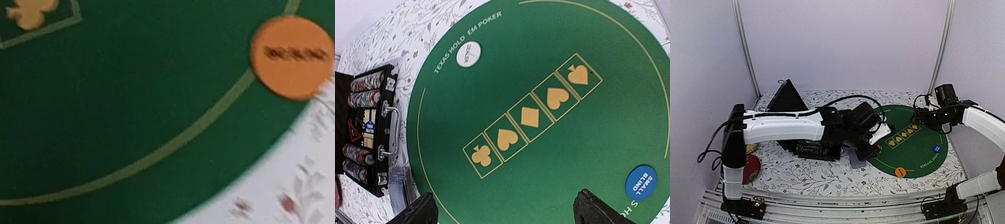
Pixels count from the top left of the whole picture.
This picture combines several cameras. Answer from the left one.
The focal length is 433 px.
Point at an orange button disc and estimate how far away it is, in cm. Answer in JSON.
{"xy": [292, 56], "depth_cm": 23.4}
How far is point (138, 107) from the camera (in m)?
0.241
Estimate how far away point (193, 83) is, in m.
0.241
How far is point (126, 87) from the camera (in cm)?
24.4
